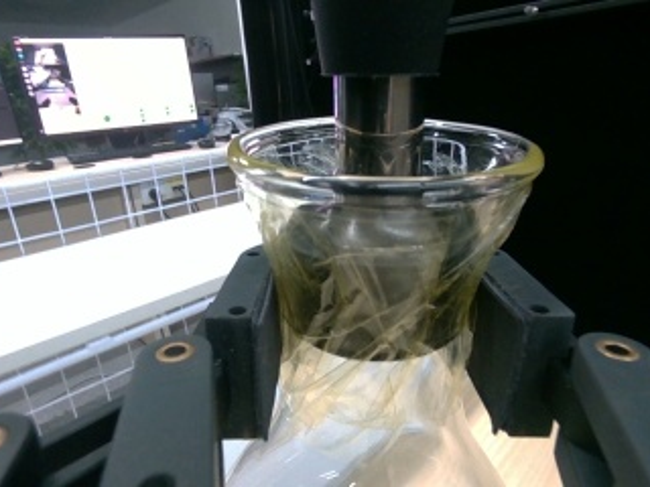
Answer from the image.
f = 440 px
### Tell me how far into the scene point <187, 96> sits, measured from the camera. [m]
approximately 1.93 meters

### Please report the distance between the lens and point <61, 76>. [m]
approximately 1.61 meters

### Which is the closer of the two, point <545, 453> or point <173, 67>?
point <545, 453>

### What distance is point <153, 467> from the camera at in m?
approximately 0.05 meters

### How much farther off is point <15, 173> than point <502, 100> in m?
approximately 0.45 meters

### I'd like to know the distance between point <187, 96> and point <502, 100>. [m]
approximately 1.38 meters

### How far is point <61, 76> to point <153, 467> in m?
approximately 1.92 meters

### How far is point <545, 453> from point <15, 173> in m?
approximately 1.73 meters

